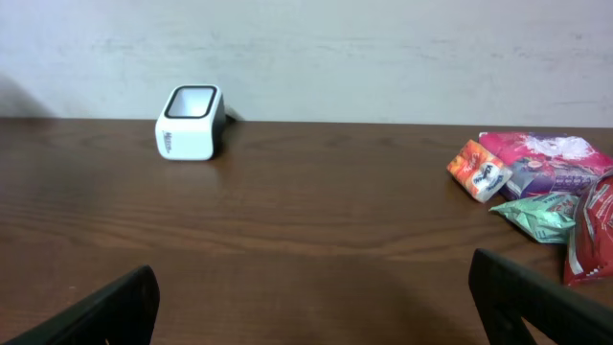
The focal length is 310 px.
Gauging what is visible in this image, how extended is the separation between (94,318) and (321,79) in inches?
20.73

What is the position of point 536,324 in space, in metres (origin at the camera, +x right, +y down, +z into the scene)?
(0.051, 0.034, 0.067)

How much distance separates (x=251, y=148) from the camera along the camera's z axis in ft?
1.706

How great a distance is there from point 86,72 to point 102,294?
0.661 metres

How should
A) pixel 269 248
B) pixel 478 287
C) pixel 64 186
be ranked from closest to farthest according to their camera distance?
pixel 478 287
pixel 269 248
pixel 64 186

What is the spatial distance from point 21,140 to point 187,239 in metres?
0.449

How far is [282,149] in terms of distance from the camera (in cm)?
51.7

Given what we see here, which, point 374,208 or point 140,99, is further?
point 140,99

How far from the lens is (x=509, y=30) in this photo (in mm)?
486

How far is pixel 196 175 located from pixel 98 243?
151 millimetres

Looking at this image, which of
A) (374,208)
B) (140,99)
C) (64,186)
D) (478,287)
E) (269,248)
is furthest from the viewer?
(140,99)

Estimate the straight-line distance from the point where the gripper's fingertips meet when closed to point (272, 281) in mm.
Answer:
213

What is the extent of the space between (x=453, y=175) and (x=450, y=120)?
0.622 feet

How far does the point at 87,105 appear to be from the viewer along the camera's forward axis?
2.029 ft

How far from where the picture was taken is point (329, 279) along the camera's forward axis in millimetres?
296

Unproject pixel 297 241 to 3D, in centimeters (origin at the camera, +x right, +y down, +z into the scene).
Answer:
(-0.7, 7.7, 33.8)

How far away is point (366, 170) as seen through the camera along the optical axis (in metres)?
0.463

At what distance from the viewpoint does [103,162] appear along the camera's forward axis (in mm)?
480

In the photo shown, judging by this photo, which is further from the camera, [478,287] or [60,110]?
[60,110]

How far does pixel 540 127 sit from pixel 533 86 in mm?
85

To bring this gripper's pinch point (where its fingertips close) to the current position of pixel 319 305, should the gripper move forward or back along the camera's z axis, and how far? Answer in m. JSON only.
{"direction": "forward", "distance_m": 0.179}

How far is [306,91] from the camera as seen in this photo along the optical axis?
56.5cm

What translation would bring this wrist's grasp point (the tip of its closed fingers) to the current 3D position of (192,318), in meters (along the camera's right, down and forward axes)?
(-0.095, 0.090, 0.167)

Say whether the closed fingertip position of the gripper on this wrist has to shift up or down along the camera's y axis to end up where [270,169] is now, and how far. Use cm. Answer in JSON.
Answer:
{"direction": "up", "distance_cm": 3.8}

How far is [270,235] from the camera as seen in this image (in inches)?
13.66

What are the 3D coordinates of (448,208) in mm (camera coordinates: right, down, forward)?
(181, 46, 386)
